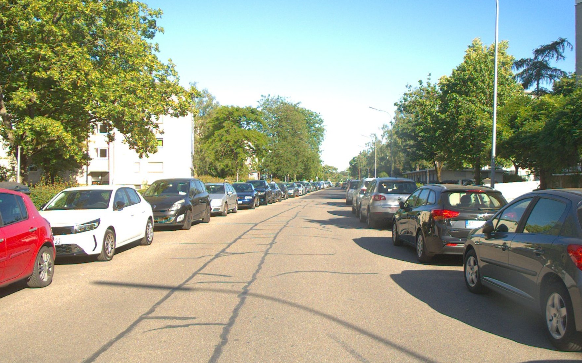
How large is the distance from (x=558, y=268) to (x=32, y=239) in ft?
22.0

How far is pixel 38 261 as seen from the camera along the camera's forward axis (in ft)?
25.4

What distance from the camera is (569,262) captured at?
4.87m

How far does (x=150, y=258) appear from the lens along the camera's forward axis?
1137 centimetres

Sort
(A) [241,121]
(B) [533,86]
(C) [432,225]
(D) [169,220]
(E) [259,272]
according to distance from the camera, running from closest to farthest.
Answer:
(E) [259,272] < (C) [432,225] < (D) [169,220] < (B) [533,86] < (A) [241,121]

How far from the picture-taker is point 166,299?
7.14 meters

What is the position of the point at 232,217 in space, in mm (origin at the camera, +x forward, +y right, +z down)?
(23531, -2580, 1529)

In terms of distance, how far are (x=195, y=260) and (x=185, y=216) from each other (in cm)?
632

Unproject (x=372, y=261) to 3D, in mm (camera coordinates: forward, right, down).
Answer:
(10485, 1612, 1511)

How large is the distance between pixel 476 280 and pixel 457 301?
77cm

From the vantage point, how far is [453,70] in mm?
25535

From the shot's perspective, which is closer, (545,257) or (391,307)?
(545,257)

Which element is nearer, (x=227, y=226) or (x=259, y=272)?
(x=259, y=272)

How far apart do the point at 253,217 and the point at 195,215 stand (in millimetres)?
5644

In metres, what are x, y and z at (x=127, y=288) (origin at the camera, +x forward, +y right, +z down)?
(8.04, -2.46, 1.53)

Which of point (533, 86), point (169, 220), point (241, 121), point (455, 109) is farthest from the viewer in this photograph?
point (241, 121)

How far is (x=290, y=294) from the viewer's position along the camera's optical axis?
742 cm

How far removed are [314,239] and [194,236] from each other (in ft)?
12.5

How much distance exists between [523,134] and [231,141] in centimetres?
4518

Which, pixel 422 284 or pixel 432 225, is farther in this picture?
pixel 432 225

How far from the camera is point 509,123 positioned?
21545 mm

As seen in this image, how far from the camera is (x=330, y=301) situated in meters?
7.01

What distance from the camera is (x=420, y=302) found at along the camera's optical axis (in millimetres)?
6982
